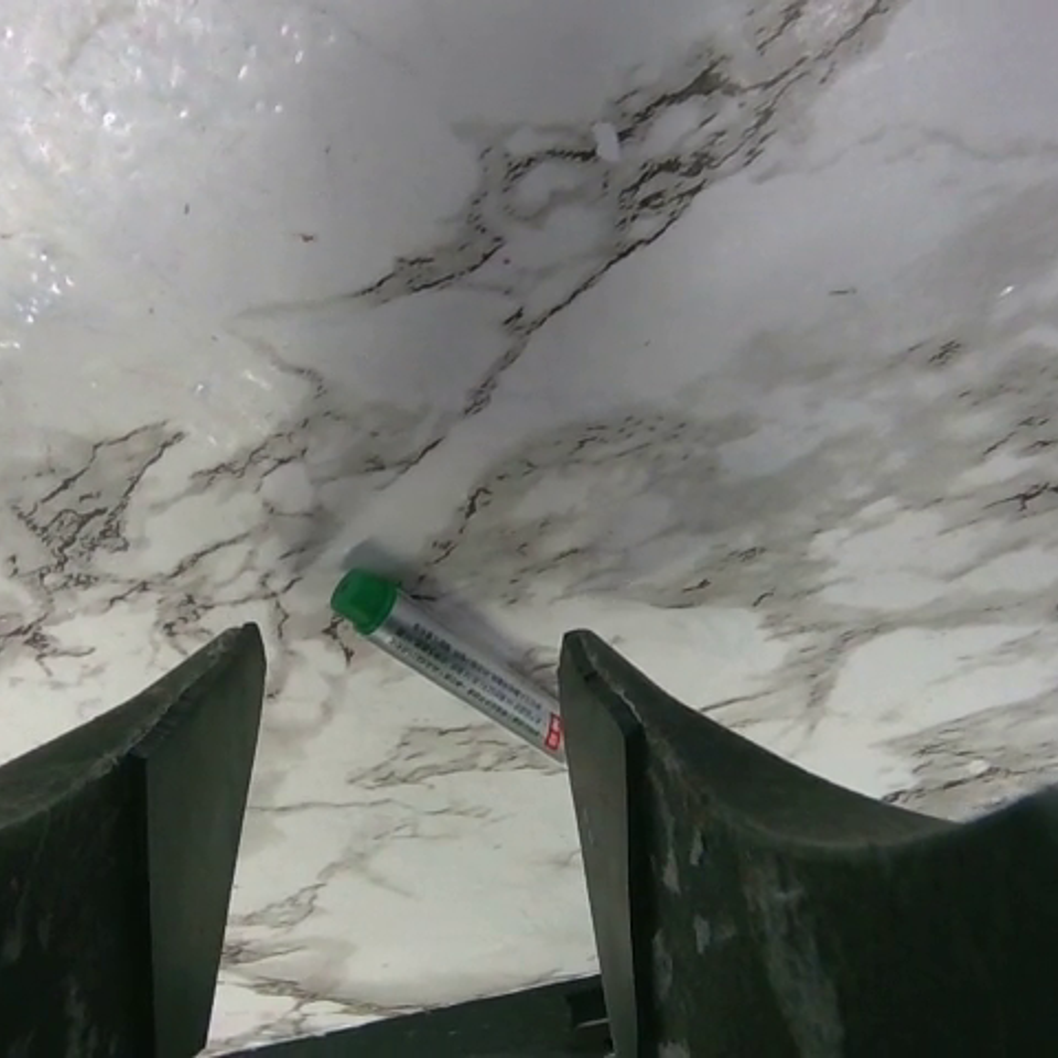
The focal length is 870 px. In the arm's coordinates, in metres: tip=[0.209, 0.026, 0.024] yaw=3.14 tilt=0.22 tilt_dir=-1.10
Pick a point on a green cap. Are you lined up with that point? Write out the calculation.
Green cap: pixel (364, 596)
Going straight down, the gripper lands at: (417, 606)
Gap right in the picture ≈ -0.010 m
Gap up in the picture ≈ 0.003 m
Picture right, in the arm's axes = (cos(yaw), sin(yaw)) = (cos(3.14), sin(3.14)) = (-1.000, 0.002)
Picture up, in the arm's axes = (-sin(yaw), cos(yaw)) = (-0.002, -1.000)
Move = gap right × picture right + gap up × picture up = -0.010 × (-1.000, 0.002) + 0.003 × (-0.002, -1.000) = (0.010, -0.003) m
New position = tip + move = (0.209, 0.026) + (0.010, -0.003) = (0.219, 0.023) m
Length of the move = √(0.010² + (-0.003)²) = 0.010 m
Lined up (within 0.02 m)? 0.010 < 0.02, so yes
